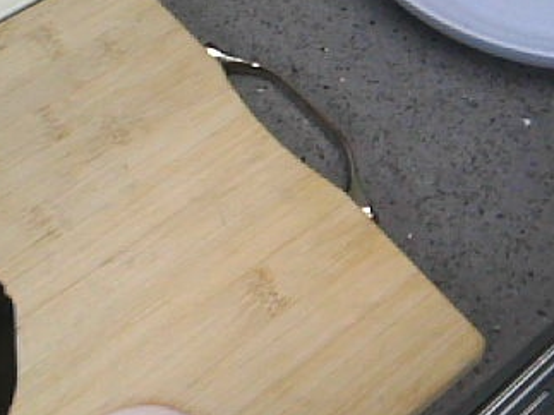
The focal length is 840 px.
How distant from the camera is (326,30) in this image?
0.38 meters

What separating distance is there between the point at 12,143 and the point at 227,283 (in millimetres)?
107

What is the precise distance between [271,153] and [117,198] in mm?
61

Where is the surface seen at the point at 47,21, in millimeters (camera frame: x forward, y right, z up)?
(367, -100, 81)

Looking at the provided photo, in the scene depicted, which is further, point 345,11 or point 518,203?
point 345,11

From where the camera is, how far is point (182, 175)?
12.83 inches

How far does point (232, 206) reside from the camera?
0.32m

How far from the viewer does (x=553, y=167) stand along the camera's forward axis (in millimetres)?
338

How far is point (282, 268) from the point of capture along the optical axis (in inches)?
12.01

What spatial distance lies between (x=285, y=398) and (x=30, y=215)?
0.389 ft

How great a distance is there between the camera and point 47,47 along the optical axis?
360 millimetres

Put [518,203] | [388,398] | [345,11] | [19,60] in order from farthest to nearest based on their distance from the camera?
[345,11]
[19,60]
[518,203]
[388,398]

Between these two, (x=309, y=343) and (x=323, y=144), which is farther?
(x=323, y=144)

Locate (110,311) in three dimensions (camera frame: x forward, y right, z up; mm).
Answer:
(301, -58, -36)

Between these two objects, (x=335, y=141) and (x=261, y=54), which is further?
(x=261, y=54)

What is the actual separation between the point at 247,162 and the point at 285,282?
0.05m

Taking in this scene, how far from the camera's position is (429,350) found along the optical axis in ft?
0.95

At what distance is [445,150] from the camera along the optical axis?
0.34 m

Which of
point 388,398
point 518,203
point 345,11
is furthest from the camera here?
point 345,11

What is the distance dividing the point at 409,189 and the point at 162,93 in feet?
0.35

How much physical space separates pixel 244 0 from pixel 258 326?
168mm

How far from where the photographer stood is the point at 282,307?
29.8cm

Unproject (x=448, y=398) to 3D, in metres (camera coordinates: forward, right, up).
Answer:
(0.293, 0.059, -0.065)
